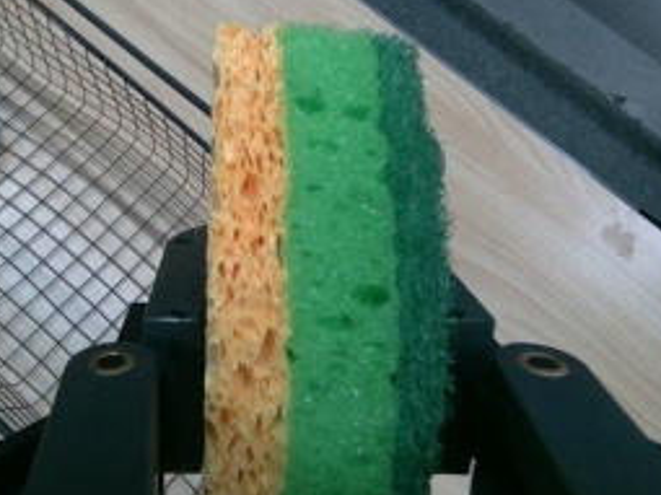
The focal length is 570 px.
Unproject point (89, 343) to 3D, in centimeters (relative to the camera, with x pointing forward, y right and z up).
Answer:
(28.0, -12.6, -5.0)

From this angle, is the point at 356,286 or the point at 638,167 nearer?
the point at 356,286

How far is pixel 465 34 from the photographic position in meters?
1.27

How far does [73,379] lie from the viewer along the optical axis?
0.213ft

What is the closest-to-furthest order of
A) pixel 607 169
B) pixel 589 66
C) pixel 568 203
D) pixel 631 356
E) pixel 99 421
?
1. pixel 99 421
2. pixel 631 356
3. pixel 568 203
4. pixel 607 169
5. pixel 589 66

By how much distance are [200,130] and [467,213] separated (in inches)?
7.13

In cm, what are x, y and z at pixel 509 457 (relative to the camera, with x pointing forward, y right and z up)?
(7.0, 2.0, -2.4)

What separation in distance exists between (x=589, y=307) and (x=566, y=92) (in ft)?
3.41

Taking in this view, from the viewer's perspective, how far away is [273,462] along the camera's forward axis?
0.06 meters

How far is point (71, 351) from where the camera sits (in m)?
0.28

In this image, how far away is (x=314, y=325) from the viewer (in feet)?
0.21

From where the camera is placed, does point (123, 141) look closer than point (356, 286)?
No

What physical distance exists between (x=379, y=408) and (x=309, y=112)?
35 mm

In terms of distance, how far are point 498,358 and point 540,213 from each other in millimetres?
350

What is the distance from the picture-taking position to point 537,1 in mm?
1375

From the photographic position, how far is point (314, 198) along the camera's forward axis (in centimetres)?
6.6

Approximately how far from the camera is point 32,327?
273mm

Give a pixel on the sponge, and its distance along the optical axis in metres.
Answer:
[330, 263], 0.064 metres
